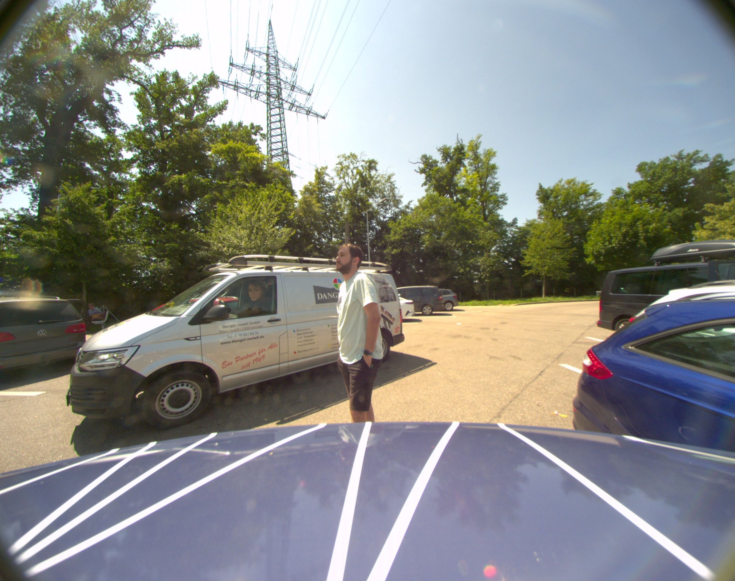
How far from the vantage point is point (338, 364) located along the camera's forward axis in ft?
6.59

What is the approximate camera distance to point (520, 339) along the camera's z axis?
8042mm

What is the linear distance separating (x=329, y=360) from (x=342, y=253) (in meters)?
26.6

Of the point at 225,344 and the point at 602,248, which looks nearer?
the point at 225,344

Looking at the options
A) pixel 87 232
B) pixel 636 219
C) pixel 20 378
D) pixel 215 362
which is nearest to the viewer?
pixel 215 362

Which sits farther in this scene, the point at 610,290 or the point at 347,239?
the point at 347,239

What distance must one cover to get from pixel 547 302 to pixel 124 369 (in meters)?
26.6

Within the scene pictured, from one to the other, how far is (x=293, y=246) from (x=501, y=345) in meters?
19.7

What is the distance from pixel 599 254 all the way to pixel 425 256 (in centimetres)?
1694

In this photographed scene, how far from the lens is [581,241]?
128 ft

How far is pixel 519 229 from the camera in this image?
141 feet

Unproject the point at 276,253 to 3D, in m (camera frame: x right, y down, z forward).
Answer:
(-5.91, -2.55, 16.56)

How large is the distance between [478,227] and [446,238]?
7412mm

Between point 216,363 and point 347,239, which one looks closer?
point 216,363

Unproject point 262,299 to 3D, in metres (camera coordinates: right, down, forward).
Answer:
(-1.73, 0.09, 4.19)

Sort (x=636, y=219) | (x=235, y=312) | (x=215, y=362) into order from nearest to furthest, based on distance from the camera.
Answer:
(x=215, y=362) < (x=235, y=312) < (x=636, y=219)

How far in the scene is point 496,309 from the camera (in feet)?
61.4

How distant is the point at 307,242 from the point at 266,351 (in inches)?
869

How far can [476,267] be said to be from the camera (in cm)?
2864

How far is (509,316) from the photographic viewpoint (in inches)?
566

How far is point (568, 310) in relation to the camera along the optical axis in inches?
660

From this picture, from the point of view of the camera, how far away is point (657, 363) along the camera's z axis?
1490mm

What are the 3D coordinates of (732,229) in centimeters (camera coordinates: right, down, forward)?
(1889, -328, 1340)
